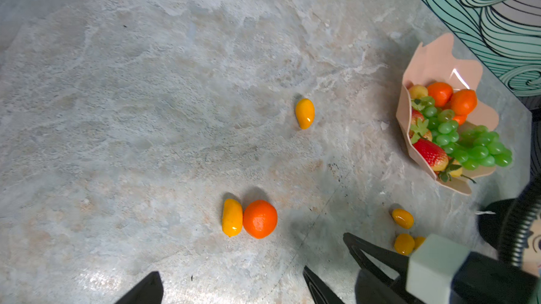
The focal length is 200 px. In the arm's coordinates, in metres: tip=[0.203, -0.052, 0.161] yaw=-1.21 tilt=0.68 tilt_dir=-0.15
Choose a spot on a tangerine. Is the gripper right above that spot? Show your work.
Tangerine: pixel (260, 215)
Going straight down, the gripper lands at: (209, 223)
Offset right in the picture ≈ 0.053 m
Offset up in the picture ≈ 0.011 m
Picture right, in the arm's axes = (cos(yaw), sin(yaw)) = (cos(-1.21), sin(-1.21)) = (0.353, -0.936)
Picture up, in the arm's axes = (-sin(yaw), cos(yaw)) = (0.936, 0.353)
Move = offset right × picture right + offset up × picture up = 0.053 × (0.353, -0.936) + 0.011 × (0.936, 0.353) = (0.029, -0.046) m
Goal = tip + move = (0.203, -0.052) + (0.029, -0.046) = (0.232, -0.098) m
Length of the move = √(0.029² + (-0.046)²) = 0.054 m
Lined up (within 0.02 m)? 0.054 ≥ 0.02, so no
